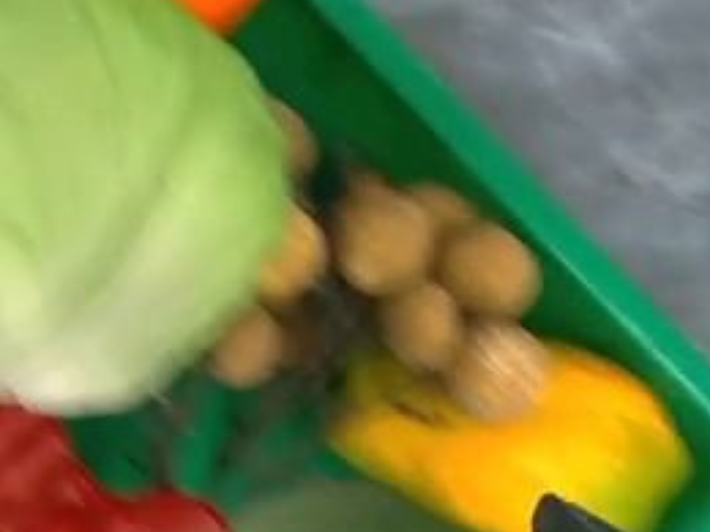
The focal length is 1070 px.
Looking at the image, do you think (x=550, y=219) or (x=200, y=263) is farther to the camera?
(x=550, y=219)

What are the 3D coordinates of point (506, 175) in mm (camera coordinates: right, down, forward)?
(42, -25, 316)

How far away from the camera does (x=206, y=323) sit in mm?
236

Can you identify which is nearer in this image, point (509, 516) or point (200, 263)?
point (200, 263)

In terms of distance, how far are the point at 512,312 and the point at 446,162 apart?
0.158 ft

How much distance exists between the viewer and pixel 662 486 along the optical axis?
12.76 inches

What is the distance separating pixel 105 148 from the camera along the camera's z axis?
20.9 centimetres

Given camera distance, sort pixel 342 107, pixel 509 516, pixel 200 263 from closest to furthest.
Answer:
pixel 200 263, pixel 509 516, pixel 342 107

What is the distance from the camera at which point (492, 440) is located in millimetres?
307

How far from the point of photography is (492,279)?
30.5cm

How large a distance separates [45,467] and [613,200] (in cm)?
21.6

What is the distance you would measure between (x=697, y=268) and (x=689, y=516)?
0.10 m

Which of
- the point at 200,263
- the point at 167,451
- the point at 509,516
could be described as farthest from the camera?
the point at 509,516

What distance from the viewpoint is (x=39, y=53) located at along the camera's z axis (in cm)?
20.9

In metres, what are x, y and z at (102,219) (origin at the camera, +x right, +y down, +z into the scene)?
(-0.050, -0.009, 0.209)

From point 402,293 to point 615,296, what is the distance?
0.07 metres

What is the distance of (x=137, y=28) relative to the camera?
22.3 centimetres

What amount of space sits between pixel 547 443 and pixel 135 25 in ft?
0.54

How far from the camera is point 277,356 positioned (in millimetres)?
307

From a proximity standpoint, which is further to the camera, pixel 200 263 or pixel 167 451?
pixel 167 451

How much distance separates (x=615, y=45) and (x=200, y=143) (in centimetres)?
21.5

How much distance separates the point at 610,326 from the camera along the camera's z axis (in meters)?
0.32

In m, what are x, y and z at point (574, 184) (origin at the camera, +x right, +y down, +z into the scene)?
(0.074, -0.027, 0.386)
